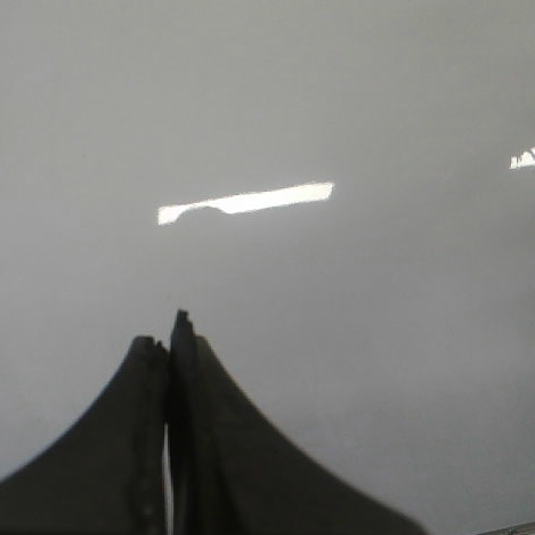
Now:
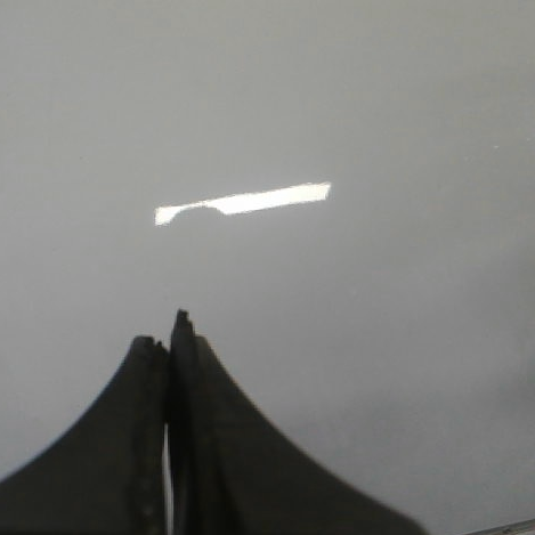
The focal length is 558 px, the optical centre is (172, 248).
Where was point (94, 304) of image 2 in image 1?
[95, 303]
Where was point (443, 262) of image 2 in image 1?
[446, 262]
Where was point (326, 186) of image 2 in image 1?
[330, 186]
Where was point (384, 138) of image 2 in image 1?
[388, 137]
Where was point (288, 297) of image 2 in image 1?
[290, 296]
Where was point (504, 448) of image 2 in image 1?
[508, 450]
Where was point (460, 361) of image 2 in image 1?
[463, 361]
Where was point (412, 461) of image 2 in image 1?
[415, 462]
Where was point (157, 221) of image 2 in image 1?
[160, 221]
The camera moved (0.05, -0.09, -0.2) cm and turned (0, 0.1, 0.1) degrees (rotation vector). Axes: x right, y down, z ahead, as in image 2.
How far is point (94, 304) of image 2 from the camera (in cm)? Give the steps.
Match in image 1: (95, 303)
Lens distortion: small
Corrected for the turn = (95, 303) rotated by (0, -0.1, -0.1) degrees = (94, 303)
Disparity in y = 303 - 304 = -1 px, too small to triangulate
Estimated depth ≈ 42.5 cm
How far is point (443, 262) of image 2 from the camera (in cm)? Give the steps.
Match in image 1: (446, 262)
Lens distortion: small
Corrected for the turn = (446, 262) rotated by (0, -0.1, -0.1) degrees = (445, 262)
Disparity in x = 445 - 443 = 2 px, too small to triangulate
Estimated depth ≈ 44.4 cm
